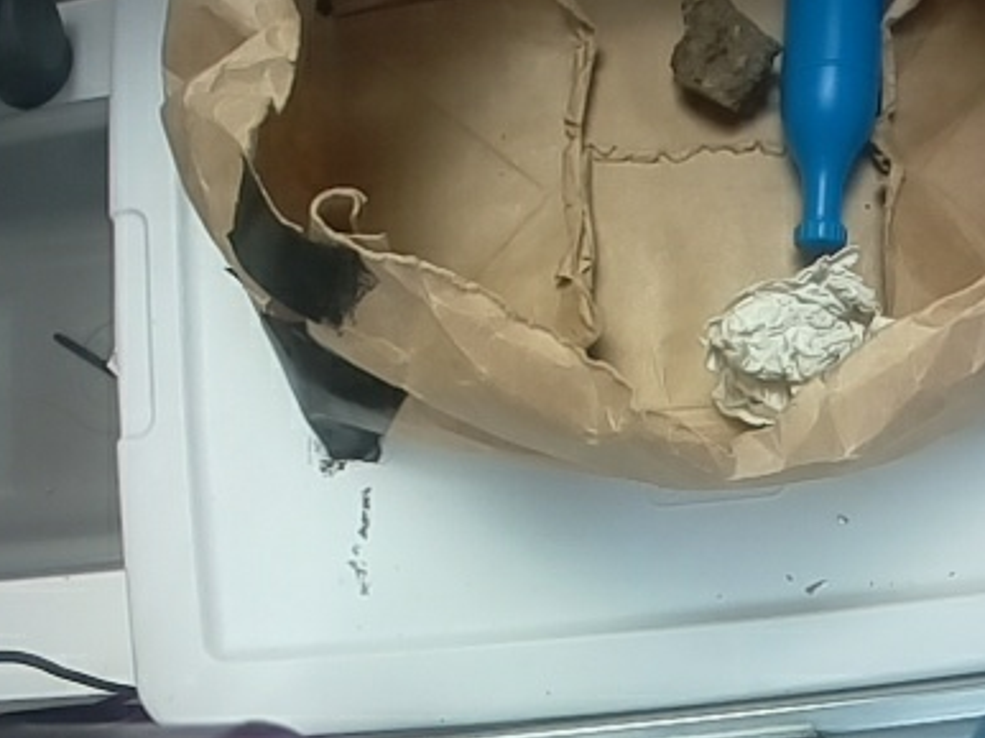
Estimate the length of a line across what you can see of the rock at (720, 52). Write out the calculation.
True span ≈ 3.4 cm
Opposite edges: (682, 34), (774, 77)
Apparent span = √((774 − 682)² + (77 − 34)²) = 102 px
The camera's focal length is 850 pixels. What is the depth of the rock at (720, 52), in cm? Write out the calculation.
Depth = focal length × true span ÷ apparent span = 850 × 3.4 ÷ 102 = 28.3 cm
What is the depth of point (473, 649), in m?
0.278
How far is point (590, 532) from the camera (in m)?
0.280
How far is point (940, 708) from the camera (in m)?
0.272
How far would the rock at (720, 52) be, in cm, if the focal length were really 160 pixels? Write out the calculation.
Depth = focal length × true span ÷ apparent span = 160 × 3.4 ÷ 102 = 5.3 cm
